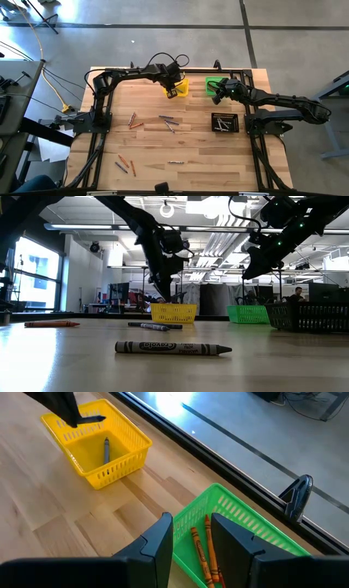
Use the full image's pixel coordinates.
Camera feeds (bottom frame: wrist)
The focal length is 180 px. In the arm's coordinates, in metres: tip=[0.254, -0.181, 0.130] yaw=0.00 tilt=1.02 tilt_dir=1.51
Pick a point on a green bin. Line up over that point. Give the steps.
Green bin: pixel (246, 517)
Spot straight below the gripper: (178, 563)
Gap right in the image ≈ 0.088 m
Gap up in the image ≈ 0.060 m
Image right, in the arm's axes = (cos(yaw), sin(yaw)) = (cos(0.00), sin(0.00)) = (1.000, 0.000)
Image up, in the arm's axes = (-sin(yaw), cos(yaw)) = (0.000, 1.000)
Move = gap right × image right + gap up × image up = 0.088 × (1.000, 0.000) + 0.060 × (0.000, 1.000) = (0.088, 0.060) m
Goal = tip + move = (0.254, -0.181) + (0.088, 0.060) = (0.342, -0.121) m
Distance to move = √(0.088² + 0.060²) = 0.107 m
Lined up before the move (within 0.02 m)? 0.107 ≥ 0.02, so no
